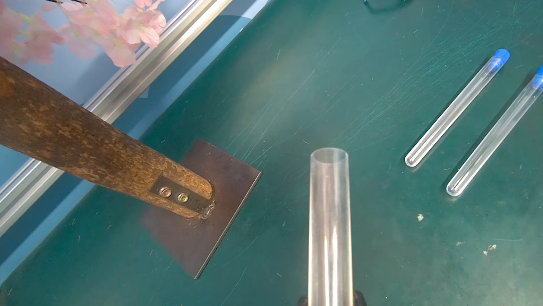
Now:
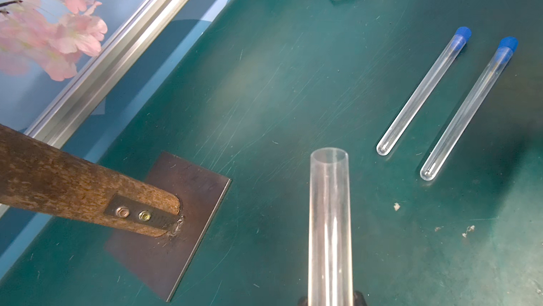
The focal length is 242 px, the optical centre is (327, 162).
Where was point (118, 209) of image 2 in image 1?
[162, 189]
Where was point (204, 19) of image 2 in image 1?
[245, 16]
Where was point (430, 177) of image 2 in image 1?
[456, 193]
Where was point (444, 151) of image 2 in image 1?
[472, 169]
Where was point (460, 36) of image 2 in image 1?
[498, 58]
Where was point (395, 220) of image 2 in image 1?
[417, 230]
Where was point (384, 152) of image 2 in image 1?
[412, 163]
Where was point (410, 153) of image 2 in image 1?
[438, 167]
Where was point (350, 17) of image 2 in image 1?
[387, 27]
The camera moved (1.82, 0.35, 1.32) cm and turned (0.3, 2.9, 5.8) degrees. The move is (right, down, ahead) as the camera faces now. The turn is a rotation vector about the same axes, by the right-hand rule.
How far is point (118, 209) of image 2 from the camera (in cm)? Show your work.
In image 1: (162, 189)
Lens distortion: small
Without the rotation = (162, 189) rotated by (-0.3, -2.9, -5.8) degrees = (147, 209)
Disparity in x = 147 - 118 = 29 px
Pixels from centre = 147 - 327 = -180 px
Depth = (focal length * move right - pixels from centre * move ahead) / disparity = (242 * 1.82 - (-180) * 1.32) / 29 = (440.44 - (-237.6)) / 29 = 678.04 / 29 = 23.4 cm
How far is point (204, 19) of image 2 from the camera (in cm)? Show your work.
In image 1: (245, 16)
Lens distortion: small, but non-square pixels can throw off triangulation
Depth by eye: about 43.1 cm
